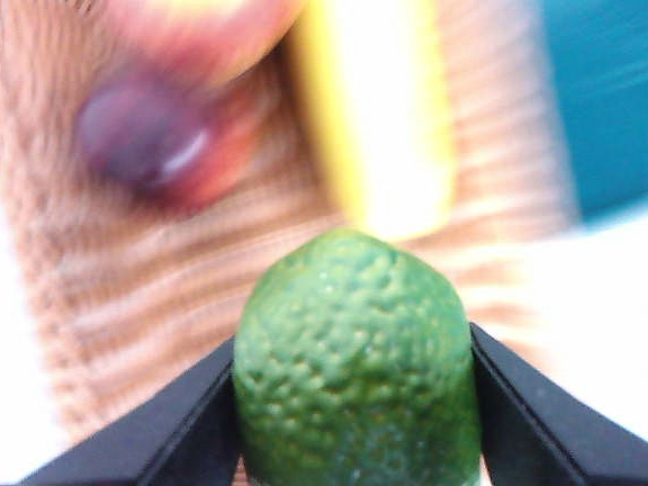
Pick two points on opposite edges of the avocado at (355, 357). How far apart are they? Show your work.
Actual span ≈ 4.6 cm
Opposite edges: (234, 357), (473, 357)
Apparent span = 473 - 234 = 239 px
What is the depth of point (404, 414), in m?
0.09
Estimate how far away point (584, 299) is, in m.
0.29
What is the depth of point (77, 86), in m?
0.24
